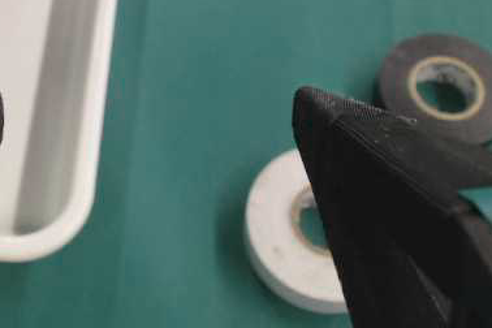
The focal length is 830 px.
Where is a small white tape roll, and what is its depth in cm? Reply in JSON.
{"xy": [297, 270], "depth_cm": 37.3}
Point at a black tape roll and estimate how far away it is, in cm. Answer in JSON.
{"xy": [441, 59], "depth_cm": 43.1}
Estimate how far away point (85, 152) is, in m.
0.38
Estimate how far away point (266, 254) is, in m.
0.38
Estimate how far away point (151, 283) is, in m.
0.39
